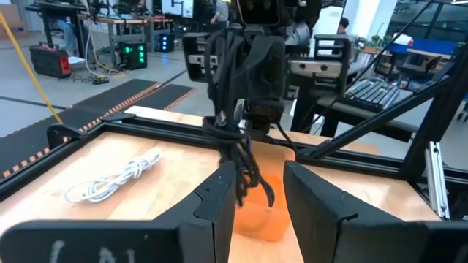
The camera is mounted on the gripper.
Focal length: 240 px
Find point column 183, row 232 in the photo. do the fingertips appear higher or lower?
higher
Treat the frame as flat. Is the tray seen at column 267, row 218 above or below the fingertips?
below
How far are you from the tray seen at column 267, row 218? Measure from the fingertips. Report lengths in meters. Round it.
0.23 metres
